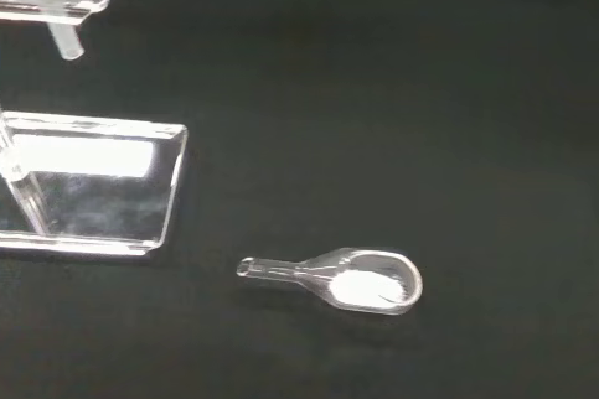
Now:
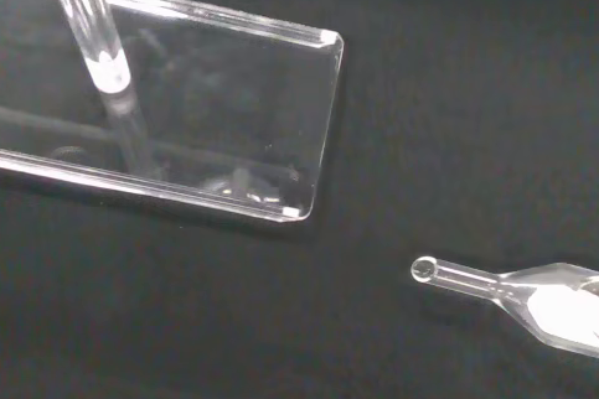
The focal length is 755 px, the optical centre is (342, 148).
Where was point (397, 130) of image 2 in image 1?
[229, 183]
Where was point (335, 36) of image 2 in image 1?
[181, 127]
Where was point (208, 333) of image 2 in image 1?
[85, 334]
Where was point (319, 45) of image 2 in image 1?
[170, 136]
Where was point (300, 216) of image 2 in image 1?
[155, 245]
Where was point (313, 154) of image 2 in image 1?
[165, 205]
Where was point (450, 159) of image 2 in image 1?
[269, 197]
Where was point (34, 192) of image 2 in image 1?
out of view
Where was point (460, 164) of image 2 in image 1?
[276, 199]
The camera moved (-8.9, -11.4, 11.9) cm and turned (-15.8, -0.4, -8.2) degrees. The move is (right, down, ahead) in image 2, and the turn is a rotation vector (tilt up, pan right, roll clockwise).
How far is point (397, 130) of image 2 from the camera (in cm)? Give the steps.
Match in image 1: (229, 183)
Lens distortion: small
Without the rotation = (229, 183) rotated by (15.8, 0.4, 8.2) degrees = (243, -44)
Parallax in y = -44 − 130 = -174 px
Pixels from centre = -44 − 148 = -192 px
Depth = (focal length × move down − pixels from centre × move ahead) ÷ parallax = (755 × (-11.4) − (-192) × 11.9) ÷ (-174) = (-8607 − (-2284.8)) ÷ (-174) = -6322.2 ÷ (-174) = 36.3 cm
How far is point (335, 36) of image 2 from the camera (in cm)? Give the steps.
Match in image 1: (181, 127)
Lens distortion: small
Without the rotation = (181, 127) rotated by (15.8, 0.4, 8.2) degrees = (199, -112)
Parallax in y = -112 − 36 = -148 px
Pixels from centre = -112 − 148 = -260 px
Depth = (focal length × move down − pixels from centre × move ahead) ÷ parallax = (755 × (-11.4) − (-260) × 11.9) ÷ (-148) = (-8607 − (-3094)) ÷ (-148) = -5513 ÷ (-148) = 37.2 cm
